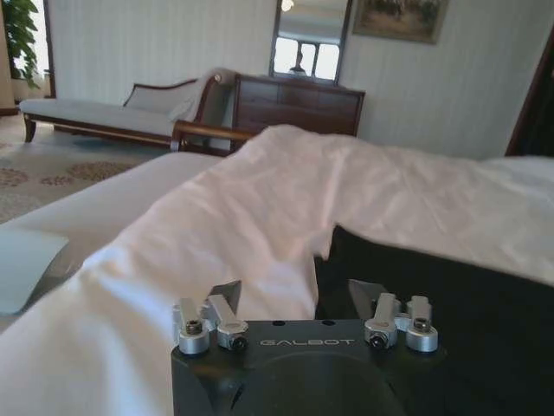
Which object, the surface at (x=466, y=175) or the surface at (x=87, y=52), has more distance to the camera?

the surface at (x=87, y=52)

Which object, the surface at (x=324, y=158) or the surface at (x=357, y=95), has more distance to the camera?

the surface at (x=357, y=95)

How far away from the viewer does the surface at (x=468, y=36) sit, in m?

roughly 3.18 meters

Estimate how far from the lens the surface at (x=458, y=109) is. Answer in m.

roughly 3.39 meters

Distance from the surface at (x=324, y=158) to the surface at (x=466, y=175), in m?

roughly 0.49 meters

What's the camera depth reading for the surface at (x=372, y=59), in m?

roughly 3.34 meters

